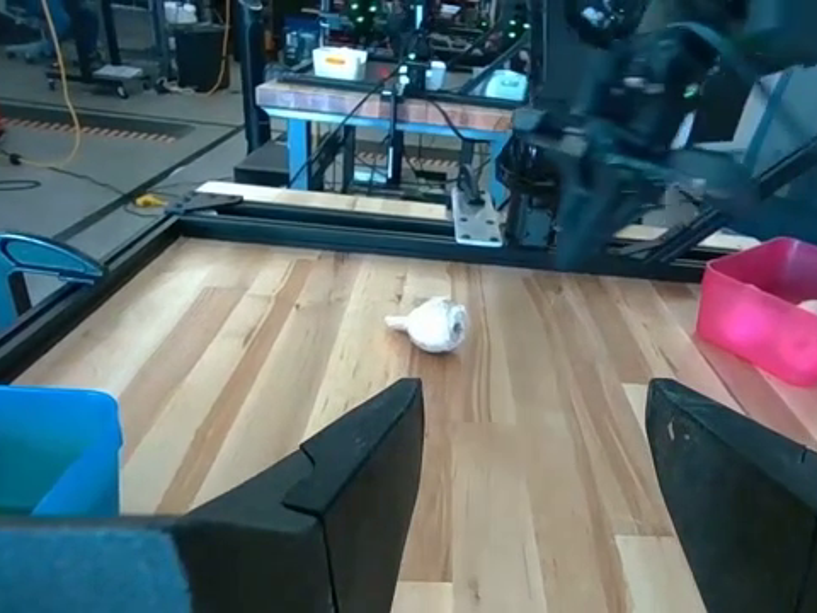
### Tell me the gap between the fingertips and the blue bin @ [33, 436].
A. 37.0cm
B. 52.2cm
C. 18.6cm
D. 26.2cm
D

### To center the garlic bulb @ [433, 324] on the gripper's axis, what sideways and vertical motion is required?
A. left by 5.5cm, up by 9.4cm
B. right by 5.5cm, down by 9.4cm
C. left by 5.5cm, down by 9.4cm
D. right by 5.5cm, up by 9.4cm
C

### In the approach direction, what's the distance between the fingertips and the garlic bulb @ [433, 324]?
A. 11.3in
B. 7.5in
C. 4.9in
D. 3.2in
A

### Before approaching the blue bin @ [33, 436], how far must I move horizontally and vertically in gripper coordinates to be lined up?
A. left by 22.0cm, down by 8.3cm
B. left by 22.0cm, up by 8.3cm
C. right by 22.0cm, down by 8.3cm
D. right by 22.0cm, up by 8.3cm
A

